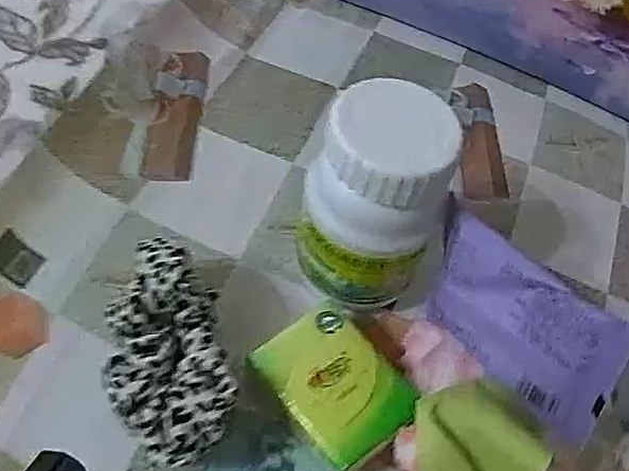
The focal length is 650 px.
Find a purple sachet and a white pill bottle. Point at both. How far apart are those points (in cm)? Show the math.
Purple sachet: at (515, 315), depth ≈ 25.0 cm
White pill bottle: at (379, 178), depth ≈ 22.7 cm
Offset across the image ≈ 7.4 cm
Depth offset = 25.0 - 22.7 = 2.3 cm
Straight-line distance = √(offset across the image² + depth offset²) = √(7.4² + 2.3²) = 7.7 cm
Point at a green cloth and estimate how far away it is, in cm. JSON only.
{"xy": [485, 459], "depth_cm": 22.7}
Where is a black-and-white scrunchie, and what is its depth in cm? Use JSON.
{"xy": [167, 378], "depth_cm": 25.3}
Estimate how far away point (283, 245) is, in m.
0.32
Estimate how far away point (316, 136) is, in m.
0.36
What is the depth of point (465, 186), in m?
0.36
